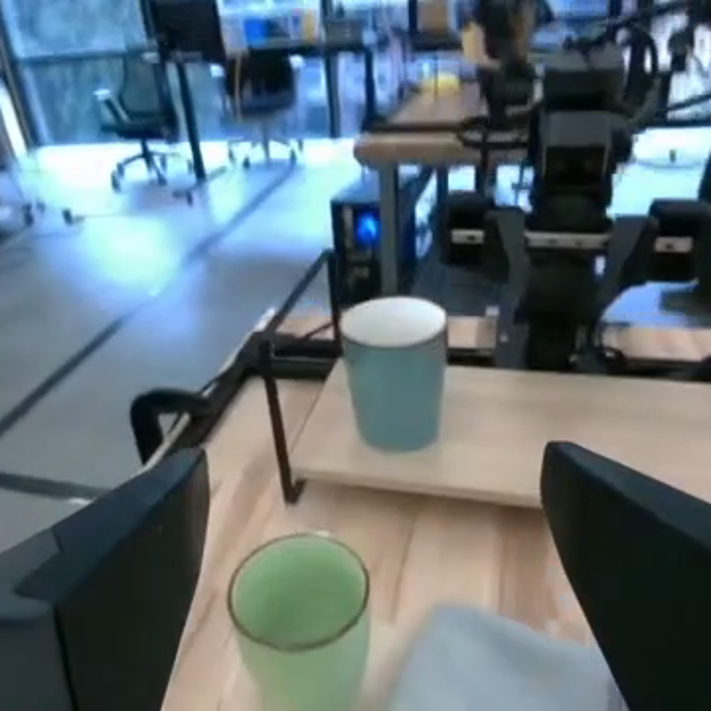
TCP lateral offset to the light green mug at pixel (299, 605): left: 2 cm
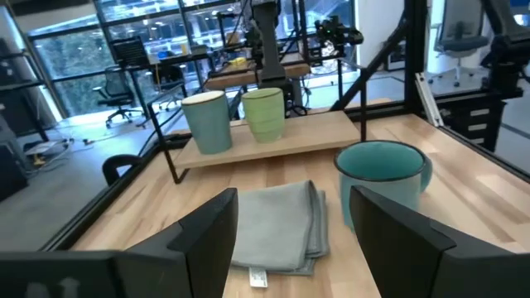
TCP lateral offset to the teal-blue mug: right: 15 cm
